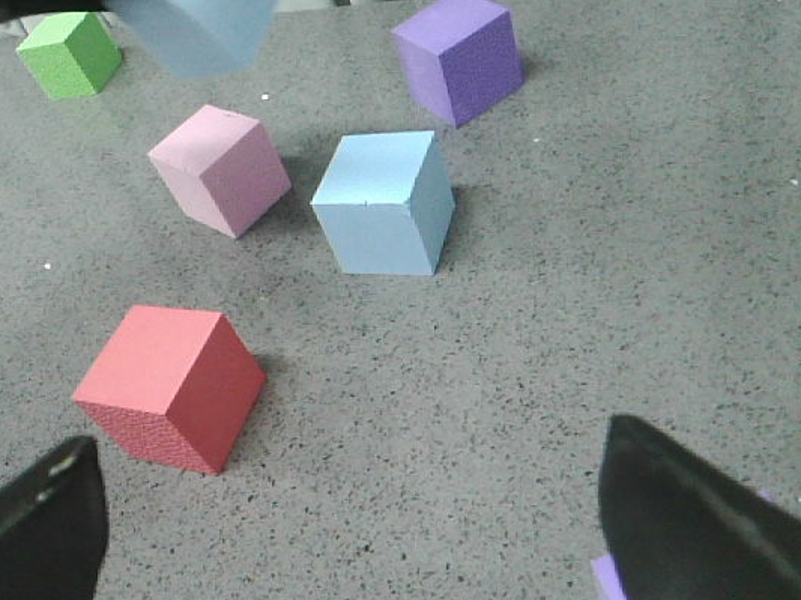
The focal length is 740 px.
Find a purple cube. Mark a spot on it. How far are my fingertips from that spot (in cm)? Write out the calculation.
Where the fingertips would meet: pixel (364, 481), depth ≈ 11.7 cm
Purple cube: pixel (456, 47), depth ≈ 48.3 cm
Ahead = object depth - fingertip depth = 48.3 - 11.7 = 36.6 cm
Right of the fingertips ≈ 6.9 cm
Down from the fingertips ≈ -18.3 cm
Straight-line distance = √(ahead² + right² + down²) = √(36.6² + 6.9² + (-18.3)²) = 41.5 cm
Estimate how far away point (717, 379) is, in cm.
33.6
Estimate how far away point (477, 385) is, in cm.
37.3
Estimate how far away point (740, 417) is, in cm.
32.2
